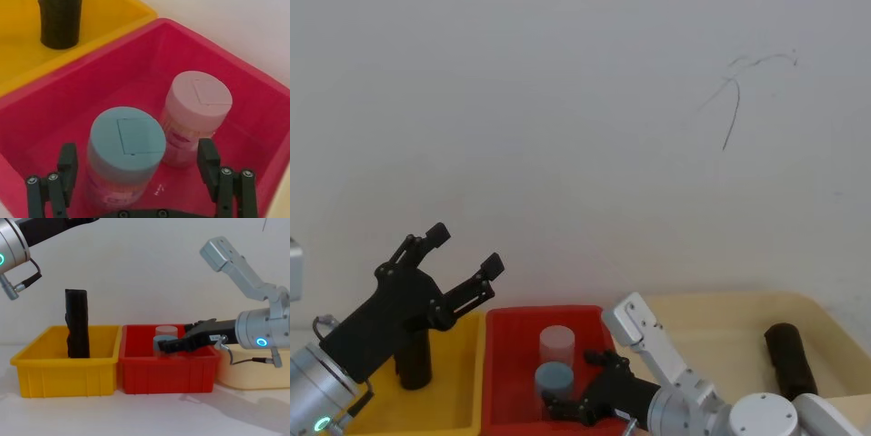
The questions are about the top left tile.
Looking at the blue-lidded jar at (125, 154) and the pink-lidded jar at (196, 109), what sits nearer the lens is the blue-lidded jar.
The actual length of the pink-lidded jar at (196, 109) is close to 3 in.
